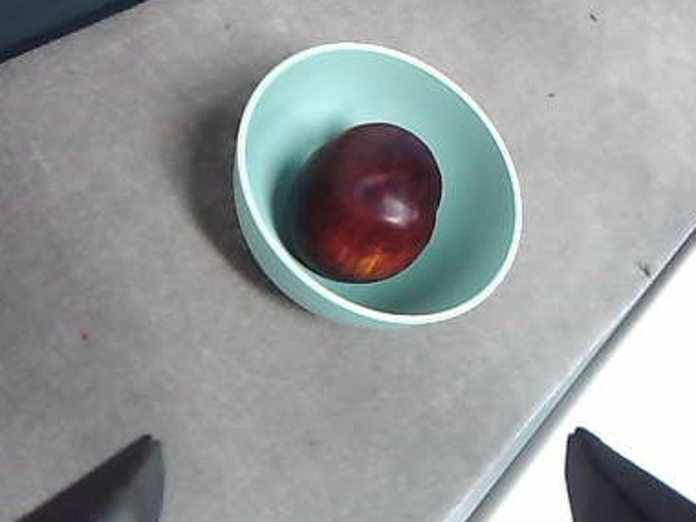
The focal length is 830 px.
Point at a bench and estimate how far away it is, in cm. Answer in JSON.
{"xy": [97, 292], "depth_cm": 31.5}
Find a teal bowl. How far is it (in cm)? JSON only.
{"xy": [473, 282], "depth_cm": 33.4}
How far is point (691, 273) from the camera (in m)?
0.45
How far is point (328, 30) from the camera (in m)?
0.41
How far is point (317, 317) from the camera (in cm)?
34.9
